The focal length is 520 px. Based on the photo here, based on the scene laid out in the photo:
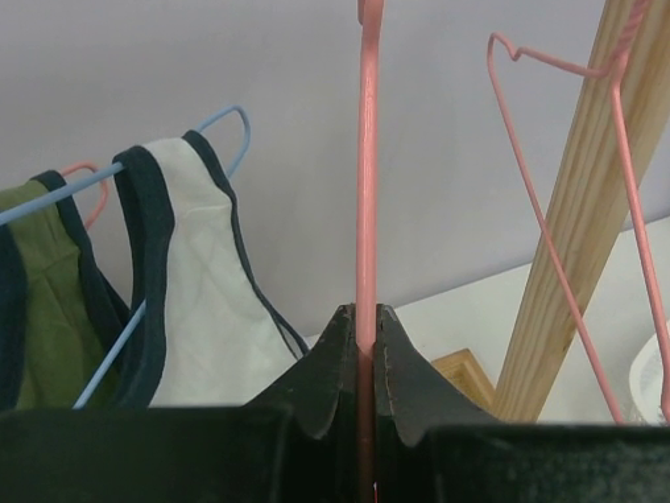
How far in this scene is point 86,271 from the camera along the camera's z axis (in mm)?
330

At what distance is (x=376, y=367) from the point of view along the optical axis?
0.326 feet

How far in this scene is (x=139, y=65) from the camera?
0.43 meters

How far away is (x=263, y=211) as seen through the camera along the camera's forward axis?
0.57 m

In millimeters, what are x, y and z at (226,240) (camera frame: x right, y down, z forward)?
(-64, -6, 310)

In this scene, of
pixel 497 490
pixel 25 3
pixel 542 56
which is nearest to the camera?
pixel 497 490

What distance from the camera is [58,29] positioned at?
0.40m

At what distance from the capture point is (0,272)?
10.57 inches

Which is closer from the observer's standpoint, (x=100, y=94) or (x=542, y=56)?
(x=542, y=56)

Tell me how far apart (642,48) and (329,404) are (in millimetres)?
233

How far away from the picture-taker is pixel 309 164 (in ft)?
1.80

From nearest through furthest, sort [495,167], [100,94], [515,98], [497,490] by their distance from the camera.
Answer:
[497,490] < [100,94] < [515,98] < [495,167]

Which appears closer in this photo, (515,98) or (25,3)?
(25,3)

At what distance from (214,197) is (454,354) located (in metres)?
0.42

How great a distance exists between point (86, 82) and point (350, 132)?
9.68 inches

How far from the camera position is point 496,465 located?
0.102 feet

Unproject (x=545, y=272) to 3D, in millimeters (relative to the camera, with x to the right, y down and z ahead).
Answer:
(149, 15, 357)

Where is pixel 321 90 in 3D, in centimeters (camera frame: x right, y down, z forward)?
(-1.3, -15.5, 49.9)

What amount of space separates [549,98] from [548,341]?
34.1 cm

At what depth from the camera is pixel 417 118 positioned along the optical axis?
0.55 metres

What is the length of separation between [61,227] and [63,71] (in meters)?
0.18

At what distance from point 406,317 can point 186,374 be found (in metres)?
0.46

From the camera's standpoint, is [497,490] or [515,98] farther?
[515,98]
